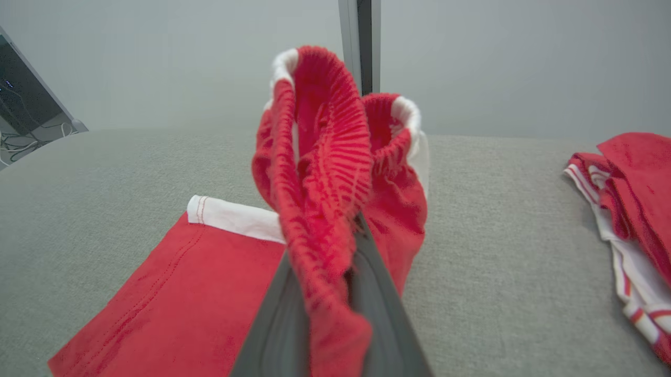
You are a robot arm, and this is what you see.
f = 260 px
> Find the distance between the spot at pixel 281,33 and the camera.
The spot at pixel 281,33 is at a depth of 572 mm.
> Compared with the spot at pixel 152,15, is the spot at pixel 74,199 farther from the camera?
No.
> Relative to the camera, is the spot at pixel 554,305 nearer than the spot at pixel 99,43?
Yes.
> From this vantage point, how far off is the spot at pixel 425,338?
The depth of the spot at pixel 425,338 is 149 mm.
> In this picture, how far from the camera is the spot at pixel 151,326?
The range from the camera to the spot at pixel 151,326 is 164 mm.
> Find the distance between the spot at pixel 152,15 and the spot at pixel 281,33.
The distance of the spot at pixel 152,15 from the spot at pixel 281,33 is about 336 mm.
